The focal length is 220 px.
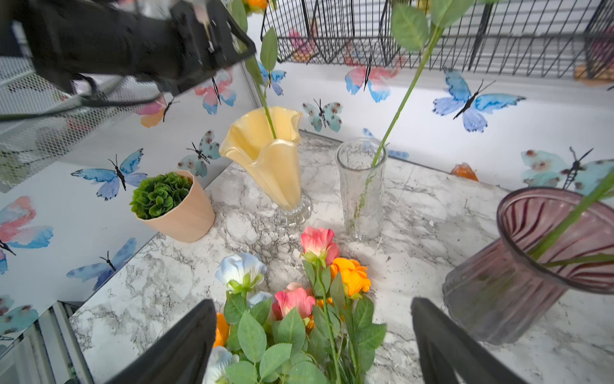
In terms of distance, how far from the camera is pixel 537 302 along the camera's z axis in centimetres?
21.5

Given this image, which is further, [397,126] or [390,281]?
[397,126]

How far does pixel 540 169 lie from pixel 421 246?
10.63 inches

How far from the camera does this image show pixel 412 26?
0.750 feet

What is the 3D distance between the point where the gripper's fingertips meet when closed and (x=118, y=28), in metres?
0.256

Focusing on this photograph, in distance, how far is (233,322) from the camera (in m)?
0.324

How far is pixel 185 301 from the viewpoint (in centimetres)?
43.5

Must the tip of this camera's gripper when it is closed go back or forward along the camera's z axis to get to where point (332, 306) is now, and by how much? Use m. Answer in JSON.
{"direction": "forward", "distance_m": 0.227}

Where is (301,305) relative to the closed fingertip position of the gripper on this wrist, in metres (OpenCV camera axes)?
(-0.011, 0.106, 0.219)

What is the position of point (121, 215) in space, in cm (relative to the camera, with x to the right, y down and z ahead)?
(-48.0, 6.0, 55.0)

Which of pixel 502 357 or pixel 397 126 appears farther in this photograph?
pixel 397 126

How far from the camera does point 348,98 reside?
22.30 inches

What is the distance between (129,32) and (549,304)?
0.459 metres

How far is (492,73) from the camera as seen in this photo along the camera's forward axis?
369 mm

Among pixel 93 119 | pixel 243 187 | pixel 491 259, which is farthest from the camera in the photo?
pixel 243 187

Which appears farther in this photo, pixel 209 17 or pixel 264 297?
pixel 264 297

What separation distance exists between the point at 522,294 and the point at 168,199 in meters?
0.581

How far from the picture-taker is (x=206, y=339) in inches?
3.53

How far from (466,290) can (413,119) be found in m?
0.347

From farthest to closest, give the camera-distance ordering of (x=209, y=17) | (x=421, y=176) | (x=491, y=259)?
(x=421, y=176) → (x=491, y=259) → (x=209, y=17)

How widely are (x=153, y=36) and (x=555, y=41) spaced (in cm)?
52.4

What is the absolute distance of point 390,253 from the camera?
412 millimetres

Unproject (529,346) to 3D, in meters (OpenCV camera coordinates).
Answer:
(0.306, 0.201, 0.296)

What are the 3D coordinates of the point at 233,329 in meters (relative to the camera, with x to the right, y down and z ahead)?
(-0.113, 0.195, 0.324)

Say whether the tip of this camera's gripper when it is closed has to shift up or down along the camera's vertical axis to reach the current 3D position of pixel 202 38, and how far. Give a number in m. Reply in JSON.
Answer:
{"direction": "up", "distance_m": 0.201}

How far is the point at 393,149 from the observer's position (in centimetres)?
57.8

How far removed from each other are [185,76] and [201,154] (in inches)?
18.17
